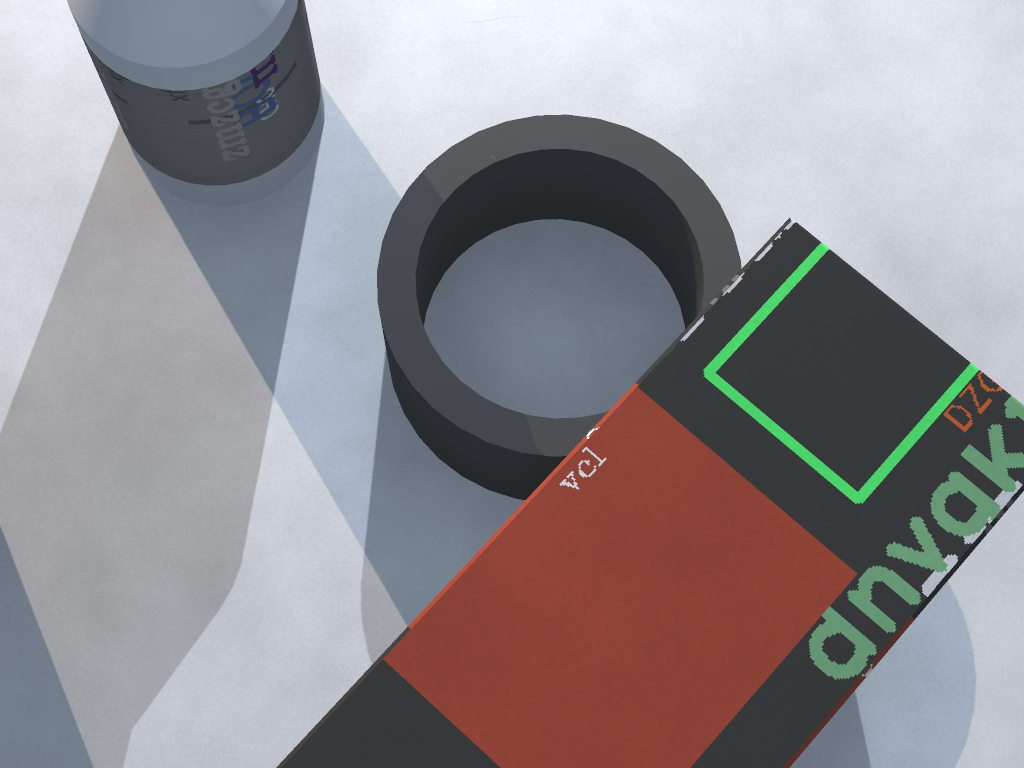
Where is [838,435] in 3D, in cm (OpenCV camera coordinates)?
(5.5, 0.9, 30.5)

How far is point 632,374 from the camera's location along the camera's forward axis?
0.524 meters

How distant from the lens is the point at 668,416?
0.306 metres

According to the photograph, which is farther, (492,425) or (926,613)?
(926,613)

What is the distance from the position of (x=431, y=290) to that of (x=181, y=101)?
93mm

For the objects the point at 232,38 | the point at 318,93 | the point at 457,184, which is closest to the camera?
the point at 232,38

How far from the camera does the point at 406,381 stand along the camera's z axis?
0.477 meters

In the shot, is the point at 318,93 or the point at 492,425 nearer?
the point at 492,425

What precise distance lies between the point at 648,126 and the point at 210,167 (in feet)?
0.430

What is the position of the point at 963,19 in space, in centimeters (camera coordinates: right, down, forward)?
(13.8, -11.2, 56.0)

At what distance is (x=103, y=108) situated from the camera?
548 millimetres

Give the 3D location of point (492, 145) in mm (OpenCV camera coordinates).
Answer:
(-5, -64, 493)

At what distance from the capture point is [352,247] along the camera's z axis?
535 mm

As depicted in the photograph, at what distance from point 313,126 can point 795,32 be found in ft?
0.492

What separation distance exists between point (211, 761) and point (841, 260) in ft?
0.829

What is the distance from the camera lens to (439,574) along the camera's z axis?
0.505 m

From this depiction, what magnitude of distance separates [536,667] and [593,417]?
181 millimetres

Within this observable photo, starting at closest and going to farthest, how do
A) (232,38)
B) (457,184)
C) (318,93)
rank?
(232,38) → (457,184) → (318,93)

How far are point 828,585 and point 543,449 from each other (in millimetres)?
175

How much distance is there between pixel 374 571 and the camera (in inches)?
19.89

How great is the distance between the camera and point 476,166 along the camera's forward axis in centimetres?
49.1

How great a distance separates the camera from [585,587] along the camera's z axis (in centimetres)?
29.7
